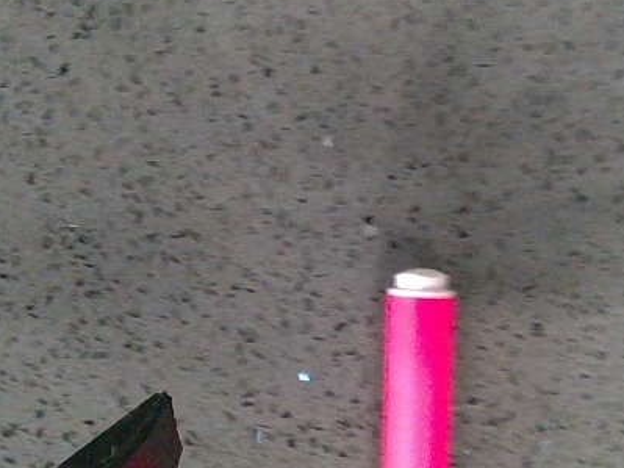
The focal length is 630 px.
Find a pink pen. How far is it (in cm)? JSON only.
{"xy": [419, 362], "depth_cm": 13.7}
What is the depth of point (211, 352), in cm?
14.7
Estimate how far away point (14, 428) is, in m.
0.145
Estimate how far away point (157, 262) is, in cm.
14.6
